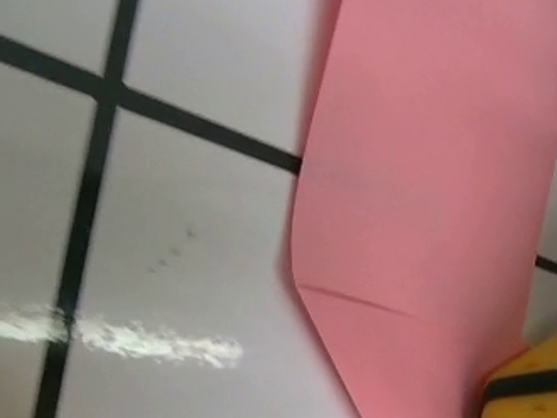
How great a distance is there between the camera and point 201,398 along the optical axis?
121 mm

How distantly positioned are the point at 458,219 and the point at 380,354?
4.4 centimetres

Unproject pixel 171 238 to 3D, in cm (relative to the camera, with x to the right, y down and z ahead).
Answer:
(-1.8, 0.5, 11.8)

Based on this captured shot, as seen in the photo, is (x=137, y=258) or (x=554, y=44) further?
(x=554, y=44)

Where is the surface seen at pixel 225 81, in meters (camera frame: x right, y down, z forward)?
(-0.010, -0.023, 0.127)

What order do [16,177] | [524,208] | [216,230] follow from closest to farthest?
[16,177]
[216,230]
[524,208]

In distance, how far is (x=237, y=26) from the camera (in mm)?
129

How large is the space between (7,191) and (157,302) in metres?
0.030

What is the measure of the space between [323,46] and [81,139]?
0.189 ft

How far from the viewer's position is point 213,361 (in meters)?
0.123

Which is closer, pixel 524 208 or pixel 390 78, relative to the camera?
pixel 390 78

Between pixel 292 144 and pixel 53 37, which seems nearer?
pixel 53 37

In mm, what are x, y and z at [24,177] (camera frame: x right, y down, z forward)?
(-37, -4, 103)

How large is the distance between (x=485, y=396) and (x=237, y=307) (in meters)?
0.086

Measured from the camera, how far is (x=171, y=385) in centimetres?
11.7

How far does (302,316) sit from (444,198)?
55mm

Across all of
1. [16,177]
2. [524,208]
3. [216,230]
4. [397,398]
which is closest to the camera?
[16,177]

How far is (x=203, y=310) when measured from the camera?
0.122 metres

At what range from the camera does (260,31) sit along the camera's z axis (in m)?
0.132

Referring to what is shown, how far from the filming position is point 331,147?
14.4cm

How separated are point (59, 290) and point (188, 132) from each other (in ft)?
0.116

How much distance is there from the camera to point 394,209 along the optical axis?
0.157 meters

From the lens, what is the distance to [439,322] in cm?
16.7
